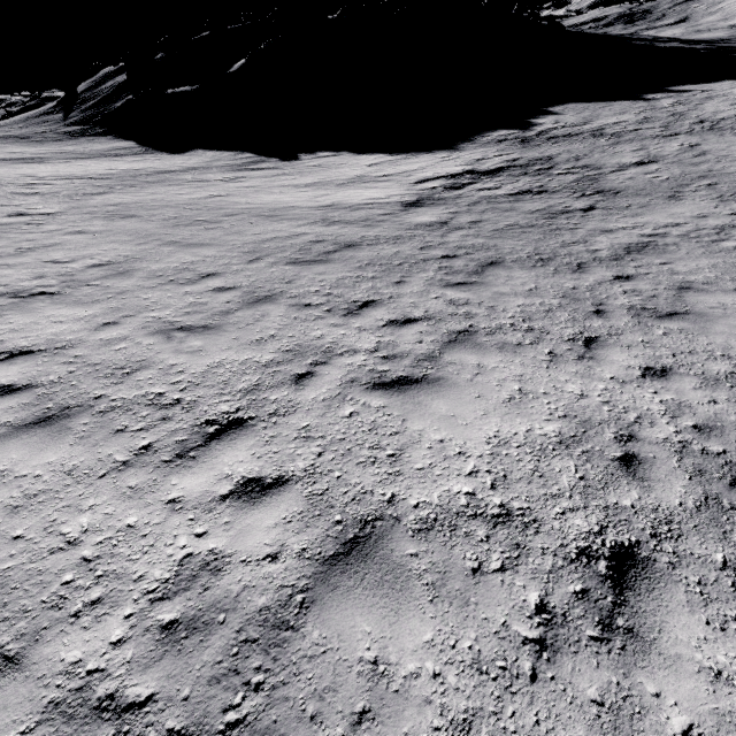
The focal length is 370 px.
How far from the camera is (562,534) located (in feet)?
10.9

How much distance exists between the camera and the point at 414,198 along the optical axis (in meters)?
16.6

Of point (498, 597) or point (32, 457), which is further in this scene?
point (32, 457)

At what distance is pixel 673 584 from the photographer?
9.80ft

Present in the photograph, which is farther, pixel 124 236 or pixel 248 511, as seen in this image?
pixel 124 236

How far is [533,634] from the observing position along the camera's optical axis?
266cm

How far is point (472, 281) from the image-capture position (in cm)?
860

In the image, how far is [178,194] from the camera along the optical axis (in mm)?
18219

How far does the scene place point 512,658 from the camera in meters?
2.54

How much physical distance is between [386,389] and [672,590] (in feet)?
11.2

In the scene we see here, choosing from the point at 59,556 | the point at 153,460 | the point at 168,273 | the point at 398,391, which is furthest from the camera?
the point at 168,273

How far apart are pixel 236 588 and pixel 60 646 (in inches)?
45.0

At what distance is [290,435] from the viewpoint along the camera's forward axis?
4305 millimetres

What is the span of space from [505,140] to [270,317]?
87.8ft

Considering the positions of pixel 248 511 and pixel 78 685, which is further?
pixel 248 511

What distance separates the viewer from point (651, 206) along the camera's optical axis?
1374 centimetres

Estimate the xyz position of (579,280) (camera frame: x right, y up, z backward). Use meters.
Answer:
(4.93, 2.06, -8.60)

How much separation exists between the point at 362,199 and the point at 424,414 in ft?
48.2

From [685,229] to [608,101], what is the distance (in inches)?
1240

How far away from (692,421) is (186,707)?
233 inches

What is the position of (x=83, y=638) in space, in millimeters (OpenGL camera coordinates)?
(-1967, -1871, -2543)

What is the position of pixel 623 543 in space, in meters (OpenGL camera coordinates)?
(2.27, -1.56, -3.27)

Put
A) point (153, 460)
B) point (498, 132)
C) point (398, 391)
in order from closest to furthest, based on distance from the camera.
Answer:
point (153, 460) → point (398, 391) → point (498, 132)
